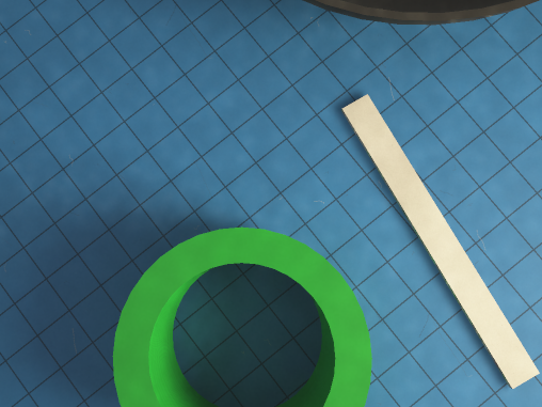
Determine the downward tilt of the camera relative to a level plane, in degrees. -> Around 85°.
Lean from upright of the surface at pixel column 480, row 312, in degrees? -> Around 90°.
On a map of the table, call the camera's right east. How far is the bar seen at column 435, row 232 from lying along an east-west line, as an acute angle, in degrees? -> Around 60°.
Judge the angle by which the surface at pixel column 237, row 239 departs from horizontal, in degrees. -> Around 0°.
